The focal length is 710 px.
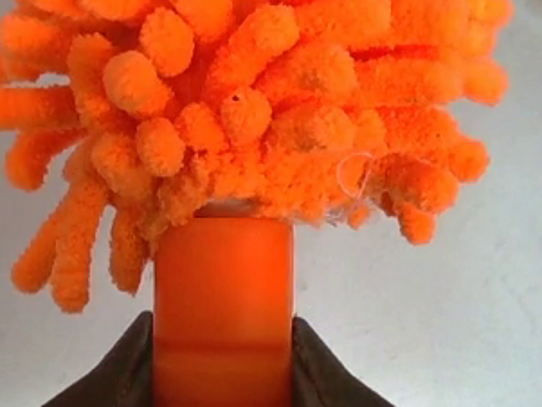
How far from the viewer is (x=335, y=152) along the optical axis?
0.113m

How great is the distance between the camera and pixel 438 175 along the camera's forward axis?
0.115 metres

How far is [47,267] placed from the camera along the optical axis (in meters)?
0.126

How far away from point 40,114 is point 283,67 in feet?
0.144

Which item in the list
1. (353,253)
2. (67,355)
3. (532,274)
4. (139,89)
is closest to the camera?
(139,89)

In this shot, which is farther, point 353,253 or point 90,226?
point 353,253

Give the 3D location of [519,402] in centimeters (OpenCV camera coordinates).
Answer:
(13.1, 10.6, 37.6)

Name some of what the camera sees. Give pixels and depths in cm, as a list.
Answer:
- duster (229, 13): 11.0 cm

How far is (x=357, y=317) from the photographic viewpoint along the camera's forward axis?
1.163 feet

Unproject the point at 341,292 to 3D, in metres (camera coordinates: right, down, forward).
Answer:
(0.035, 0.045, 0.354)

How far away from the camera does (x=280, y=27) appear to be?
4.15 inches

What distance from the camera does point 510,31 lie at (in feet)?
1.321

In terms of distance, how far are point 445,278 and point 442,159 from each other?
0.874ft

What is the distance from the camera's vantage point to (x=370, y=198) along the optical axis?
122mm

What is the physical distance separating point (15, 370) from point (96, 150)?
22.5 cm

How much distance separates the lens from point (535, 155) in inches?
15.64

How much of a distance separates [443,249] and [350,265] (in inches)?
2.11
